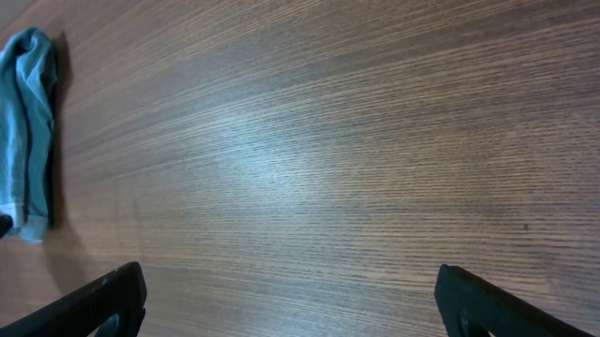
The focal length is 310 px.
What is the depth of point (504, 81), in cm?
17.2
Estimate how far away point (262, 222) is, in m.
0.256
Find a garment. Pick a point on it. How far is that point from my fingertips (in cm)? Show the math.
Where the fingertips would meet: at (296, 278), depth ≈ 9.5 cm
Garment: at (28, 65), depth ≈ 37.9 cm
Ahead = object depth - fingertip depth = 37.9 - 9.5 = 28.4 cm
Right of the fingertips ≈ -33.8 cm
Down from the fingertips ≈ -16.3 cm
Straight-line distance = √(ahead² + right² + down²) = √(28.4² + (-33.8)² + (-16.3)²) = 47.1 cm
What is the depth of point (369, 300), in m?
0.213
